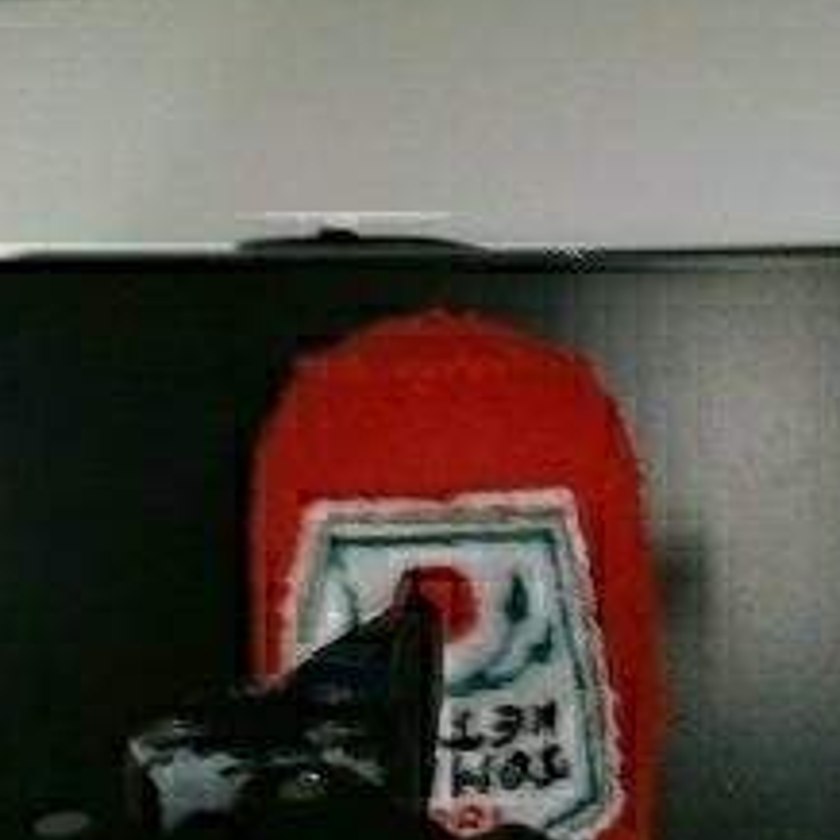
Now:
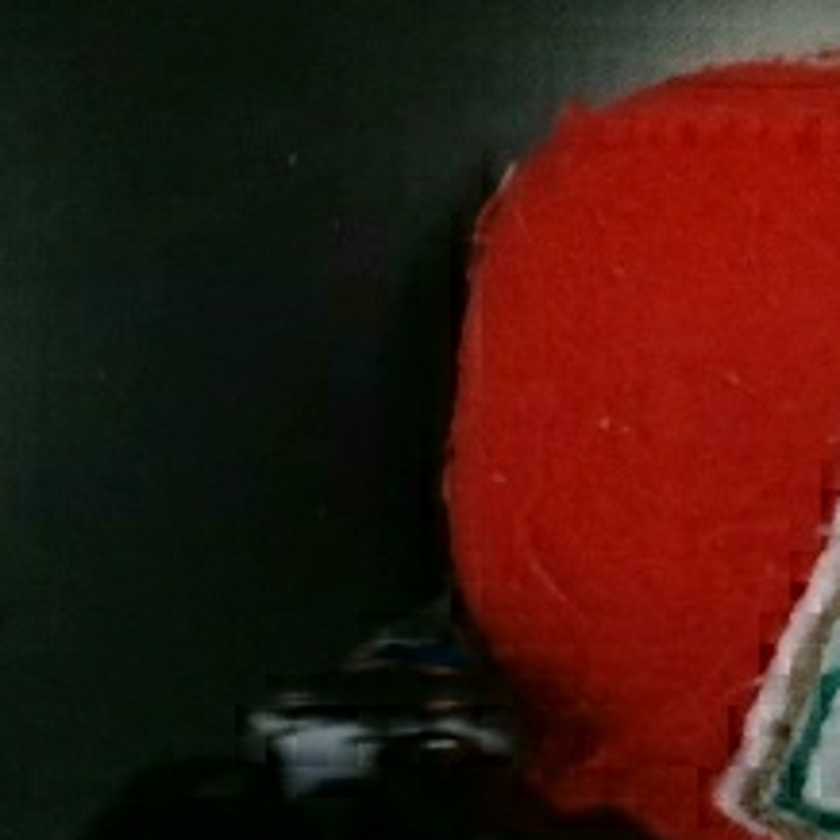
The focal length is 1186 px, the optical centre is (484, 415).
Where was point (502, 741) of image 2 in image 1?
on the gripper
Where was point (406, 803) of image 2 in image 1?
on the gripper
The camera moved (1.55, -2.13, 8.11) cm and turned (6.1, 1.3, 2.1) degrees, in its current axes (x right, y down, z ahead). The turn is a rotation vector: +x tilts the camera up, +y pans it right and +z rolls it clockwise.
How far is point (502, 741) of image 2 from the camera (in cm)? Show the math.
Same point in image 1: it moves with the camera, so can't triangulate
Depth ≈ 11.3 cm
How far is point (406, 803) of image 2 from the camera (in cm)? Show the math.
Same point in image 1: it moves with the camera, so can't triangulate
Depth ≈ 10.2 cm
